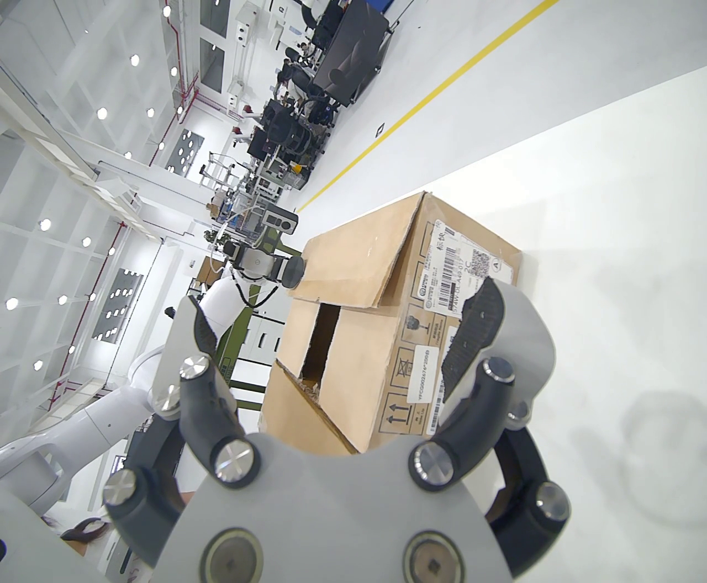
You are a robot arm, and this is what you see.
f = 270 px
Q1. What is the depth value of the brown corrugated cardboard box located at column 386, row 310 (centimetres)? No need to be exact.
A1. 23

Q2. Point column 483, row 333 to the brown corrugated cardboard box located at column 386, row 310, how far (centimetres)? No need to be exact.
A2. 15

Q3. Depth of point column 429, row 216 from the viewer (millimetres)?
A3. 237

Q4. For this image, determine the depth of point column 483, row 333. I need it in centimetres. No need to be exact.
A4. 8

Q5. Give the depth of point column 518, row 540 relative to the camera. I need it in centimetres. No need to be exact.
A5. 5

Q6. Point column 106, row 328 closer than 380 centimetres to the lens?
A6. no

